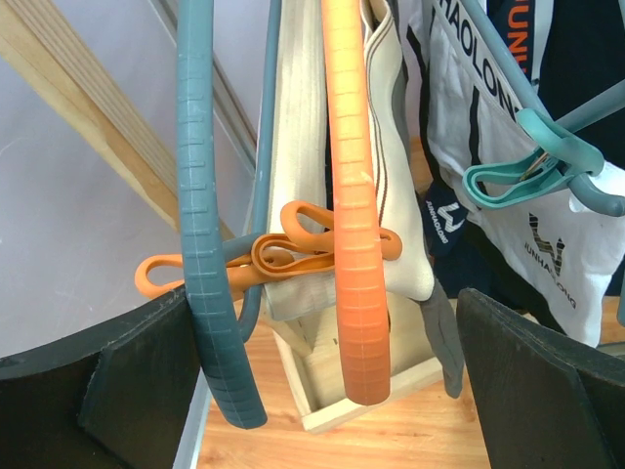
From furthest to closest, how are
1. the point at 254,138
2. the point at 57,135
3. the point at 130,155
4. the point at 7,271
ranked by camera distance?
the point at 254,138 → the point at 57,135 → the point at 7,271 → the point at 130,155

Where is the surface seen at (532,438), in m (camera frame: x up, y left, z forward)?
(-0.044, -0.048, 0.088)

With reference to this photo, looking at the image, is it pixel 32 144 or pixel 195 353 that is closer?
pixel 195 353

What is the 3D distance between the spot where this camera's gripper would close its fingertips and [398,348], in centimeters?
40.5

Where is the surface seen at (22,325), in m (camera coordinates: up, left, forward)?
(-0.073, 0.232, 0.348)

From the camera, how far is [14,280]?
1.124ft

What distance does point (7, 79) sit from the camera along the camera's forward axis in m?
0.34

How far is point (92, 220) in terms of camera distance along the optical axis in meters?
0.42

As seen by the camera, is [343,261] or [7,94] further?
[7,94]

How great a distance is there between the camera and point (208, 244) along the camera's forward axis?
115 mm

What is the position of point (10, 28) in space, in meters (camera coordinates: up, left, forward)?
(0.077, 0.112, 0.163)

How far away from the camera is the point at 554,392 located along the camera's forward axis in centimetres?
8.0

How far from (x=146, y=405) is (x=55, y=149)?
1.166 feet

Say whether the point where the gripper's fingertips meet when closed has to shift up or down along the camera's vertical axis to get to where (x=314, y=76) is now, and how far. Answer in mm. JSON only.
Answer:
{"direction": "up", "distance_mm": 106}

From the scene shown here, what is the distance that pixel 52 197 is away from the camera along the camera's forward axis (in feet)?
1.24

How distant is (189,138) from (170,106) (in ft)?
1.56

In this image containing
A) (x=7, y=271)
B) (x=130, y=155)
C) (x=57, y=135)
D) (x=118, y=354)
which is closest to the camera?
(x=118, y=354)

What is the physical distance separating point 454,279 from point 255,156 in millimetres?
418

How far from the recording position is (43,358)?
0.258 feet

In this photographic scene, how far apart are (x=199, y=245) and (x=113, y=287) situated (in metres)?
0.38

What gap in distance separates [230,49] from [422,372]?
19.70 inches

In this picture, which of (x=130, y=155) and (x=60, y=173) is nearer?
(x=130, y=155)

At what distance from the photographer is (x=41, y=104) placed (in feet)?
1.21

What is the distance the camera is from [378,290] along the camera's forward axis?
125mm

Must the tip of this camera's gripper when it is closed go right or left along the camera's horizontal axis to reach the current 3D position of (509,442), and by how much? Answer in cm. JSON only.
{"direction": "right", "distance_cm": 4.1}

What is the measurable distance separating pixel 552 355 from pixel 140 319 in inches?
3.71

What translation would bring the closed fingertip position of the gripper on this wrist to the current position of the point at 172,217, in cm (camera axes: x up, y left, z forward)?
(3.1, 9.5, 12.1)
